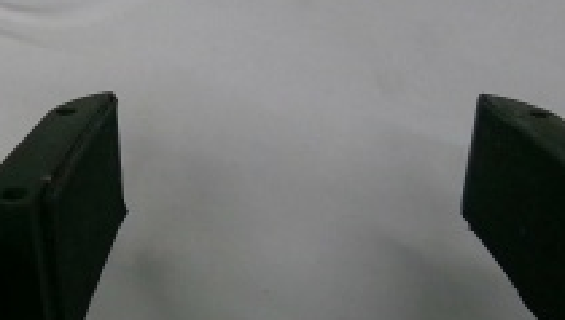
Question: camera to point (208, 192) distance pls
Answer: 136 mm

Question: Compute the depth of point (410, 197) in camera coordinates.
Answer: 142 mm

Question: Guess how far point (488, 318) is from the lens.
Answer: 130 mm

